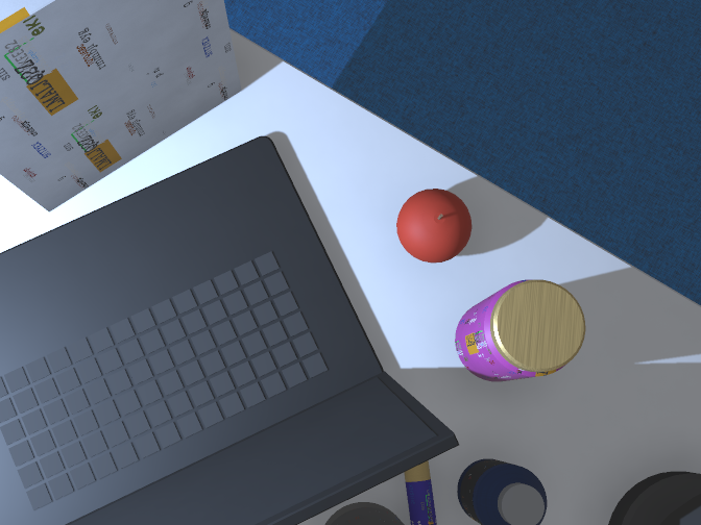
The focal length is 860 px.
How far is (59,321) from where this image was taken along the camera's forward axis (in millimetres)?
711

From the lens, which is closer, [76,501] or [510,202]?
[76,501]

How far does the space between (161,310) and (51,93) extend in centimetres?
22.1

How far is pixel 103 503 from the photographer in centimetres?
68.9

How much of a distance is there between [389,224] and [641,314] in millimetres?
229

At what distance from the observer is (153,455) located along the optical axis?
0.697 meters

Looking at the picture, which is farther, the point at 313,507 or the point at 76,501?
the point at 76,501

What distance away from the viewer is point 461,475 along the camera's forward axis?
716 mm

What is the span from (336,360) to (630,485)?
265mm

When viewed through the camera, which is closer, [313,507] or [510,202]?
[313,507]

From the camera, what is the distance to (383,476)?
0.504 meters

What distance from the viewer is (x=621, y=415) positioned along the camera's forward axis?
2.412 ft

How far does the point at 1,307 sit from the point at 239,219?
0.698 feet

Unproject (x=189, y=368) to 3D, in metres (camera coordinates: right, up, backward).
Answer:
(-0.134, -0.088, -0.710)

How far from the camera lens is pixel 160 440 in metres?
0.699

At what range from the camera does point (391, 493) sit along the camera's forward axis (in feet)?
2.343

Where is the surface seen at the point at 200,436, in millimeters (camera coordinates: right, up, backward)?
(-123, -143, -702)

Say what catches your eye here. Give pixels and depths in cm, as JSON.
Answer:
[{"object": "box", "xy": [54, 78], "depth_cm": 54.7}, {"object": "jar", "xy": [521, 331], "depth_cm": 59.6}, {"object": "bottle", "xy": [501, 494], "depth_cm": 61.7}, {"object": "laptop", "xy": [166, 364], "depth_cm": 70.9}]
